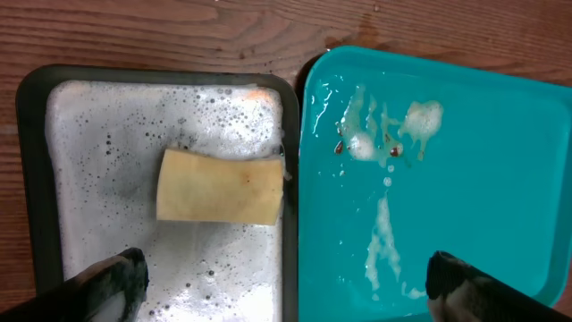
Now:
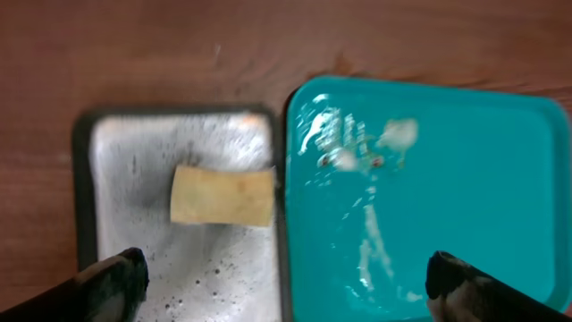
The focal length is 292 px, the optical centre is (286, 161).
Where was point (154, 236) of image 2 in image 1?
[135, 233]
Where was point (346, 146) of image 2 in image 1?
[364, 131]
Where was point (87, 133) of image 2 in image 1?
[43, 101]
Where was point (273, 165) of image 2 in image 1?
[281, 151]
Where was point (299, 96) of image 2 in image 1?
[318, 68]
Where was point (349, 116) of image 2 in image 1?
[371, 96]
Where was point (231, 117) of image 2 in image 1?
[234, 91]
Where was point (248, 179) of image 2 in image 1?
[254, 169]
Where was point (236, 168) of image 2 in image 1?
[238, 154]
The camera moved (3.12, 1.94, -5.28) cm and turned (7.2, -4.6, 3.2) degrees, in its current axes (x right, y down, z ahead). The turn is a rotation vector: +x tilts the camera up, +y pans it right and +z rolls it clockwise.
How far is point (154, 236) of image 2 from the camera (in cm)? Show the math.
Match in image 1: (135, 233)
Lens distortion: small
With the camera's turn undone = (135, 233) rotated by (-7.2, 4.6, -3.2) degrees = (163, 278)
Disparity in y = 278 - 236 = 42 px
Pixels from centre = 278 - 161 = 117 px
Depth = (focal length * move down - pixels from centre * move ahead) / disparity = (292 * 1.94 - 117 * (-5.28)) / 42 = (566.48 - (-617.76)) / 42 = 1184.24 / 42 = 28.2 cm
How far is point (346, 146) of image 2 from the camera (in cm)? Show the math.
Match in image 1: (364, 131)
Lens distortion: small
With the camera's turn undone = (364, 131) rotated by (-7.2, 4.6, -3.2) degrees = (388, 162)
Disparity in x = 388 - 346 = 42 px
Pixels from centre = 388 - 286 = 102 px
Depth = (focal length * move right - pixels from centre * move ahead) / disparity = (292 * 3.12 - 102 * (-5.28)) / 42 = (911.04 - (-538.56)) / 42 = 1449.6 / 42 = 34.5 cm
